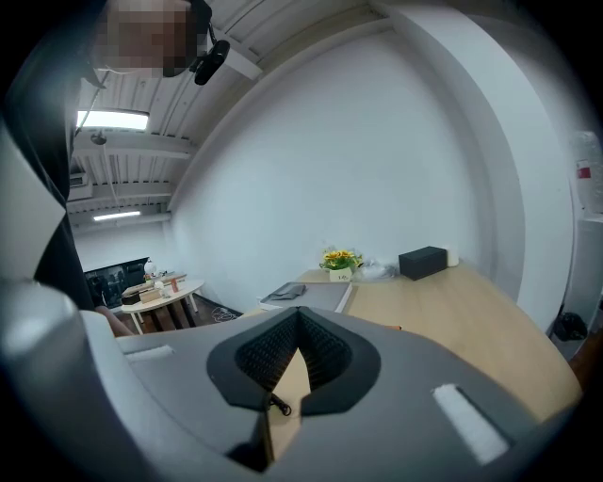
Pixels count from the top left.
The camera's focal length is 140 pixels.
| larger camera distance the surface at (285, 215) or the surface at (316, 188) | the surface at (285, 215) |
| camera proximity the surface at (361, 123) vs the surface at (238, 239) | the surface at (361, 123) |
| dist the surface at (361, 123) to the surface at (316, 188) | 51 centimeters |
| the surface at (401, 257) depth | 60 centimeters |
